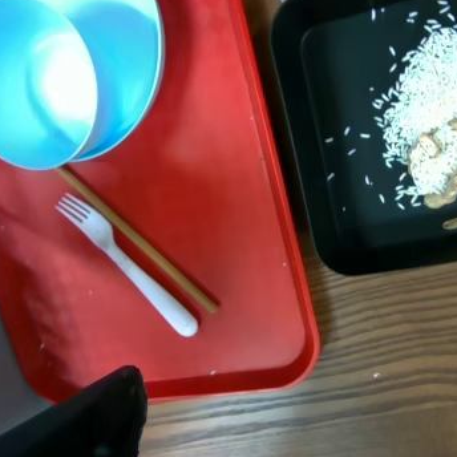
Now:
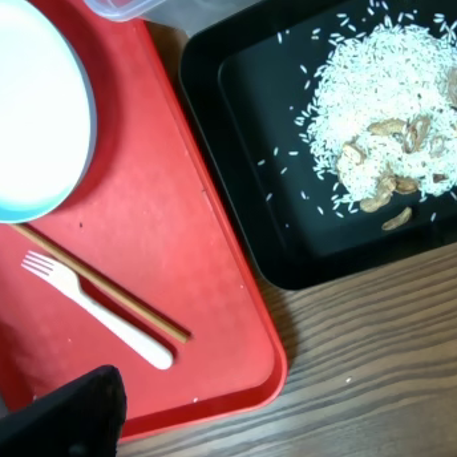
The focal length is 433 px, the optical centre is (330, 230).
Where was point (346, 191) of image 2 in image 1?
[412, 183]
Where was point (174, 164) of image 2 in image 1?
[237, 127]
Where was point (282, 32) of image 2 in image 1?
[377, 9]
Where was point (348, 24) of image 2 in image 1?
[448, 13]
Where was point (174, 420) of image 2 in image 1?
[188, 390]
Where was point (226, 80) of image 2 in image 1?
[308, 49]
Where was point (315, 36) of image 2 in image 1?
[411, 19]
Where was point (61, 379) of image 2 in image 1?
[74, 332]
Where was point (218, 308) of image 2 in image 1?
[255, 283]
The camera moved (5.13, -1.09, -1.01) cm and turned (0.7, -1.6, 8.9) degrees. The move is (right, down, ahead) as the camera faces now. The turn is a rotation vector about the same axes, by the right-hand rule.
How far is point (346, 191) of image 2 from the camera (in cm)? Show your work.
Match in image 1: (412, 183)
Lens distortion: small
Corrected for the turn = (412, 183) rotated by (-0.7, 1.6, -8.9) degrees = (417, 175)
Parallax in x = 417 - 346 = 71 px
Pixels from centre = 417 - 330 = 87 px
Depth = (focal length · move right - pixels from centre · move ahead) / parallax = (433 · 5.13 - 87 · (-1.01)) / 71 = (2221.29 - (-87.87)) / 71 = 2309.16 / 71 = 32.5 cm
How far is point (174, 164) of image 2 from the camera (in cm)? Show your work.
Match in image 1: (237, 127)
Lens distortion: small
Corrected for the turn = (237, 127) rotated by (-0.7, 1.6, -8.9) degrees = (236, 148)
Parallax in x = 236 - 174 = 62 px
Pixels from centre = 236 - 330 = -94 px
Depth = (focal length · move right - pixels from centre · move ahead) / parallax = (433 · 5.13 - (-94) · (-1.01)) / 62 = (2221.29 - 94.94) / 62 = 2126.35 / 62 = 34.3 cm
